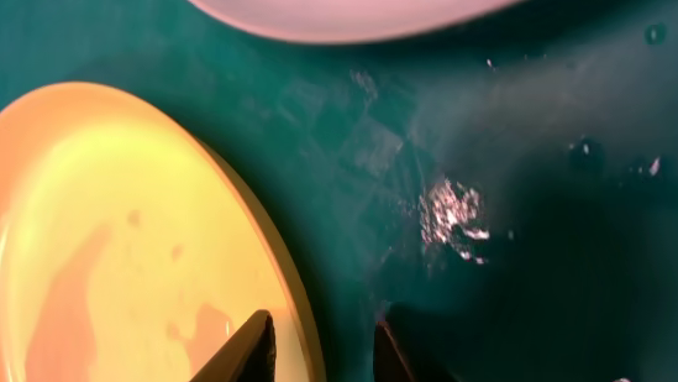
Please tell me the depth of the spot at (408, 9) as seen from the camera. Measure in mm. Return JSON.

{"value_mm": 94}

How much distance lies between the spot at (110, 61) and the spot at (242, 308), point to point (mm)? Return JSON.

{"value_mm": 107}

Report the depth value at the spot at (110, 61). Measure in mm. Return JSON.

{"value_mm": 147}

